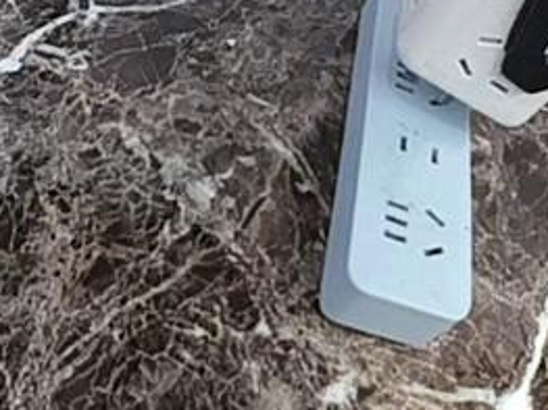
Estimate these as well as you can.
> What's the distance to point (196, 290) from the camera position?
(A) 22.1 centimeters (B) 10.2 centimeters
(A) 22.1 centimeters
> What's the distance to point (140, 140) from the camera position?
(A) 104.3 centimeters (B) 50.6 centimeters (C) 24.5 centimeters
(C) 24.5 centimeters
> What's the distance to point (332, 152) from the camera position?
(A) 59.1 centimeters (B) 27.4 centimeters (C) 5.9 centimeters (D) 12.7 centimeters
(B) 27.4 centimeters
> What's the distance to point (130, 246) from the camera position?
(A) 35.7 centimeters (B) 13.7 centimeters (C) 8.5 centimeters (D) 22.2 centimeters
(D) 22.2 centimeters
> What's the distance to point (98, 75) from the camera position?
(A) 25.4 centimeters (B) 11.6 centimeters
(A) 25.4 centimeters
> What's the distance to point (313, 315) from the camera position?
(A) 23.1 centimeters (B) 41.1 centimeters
(A) 23.1 centimeters
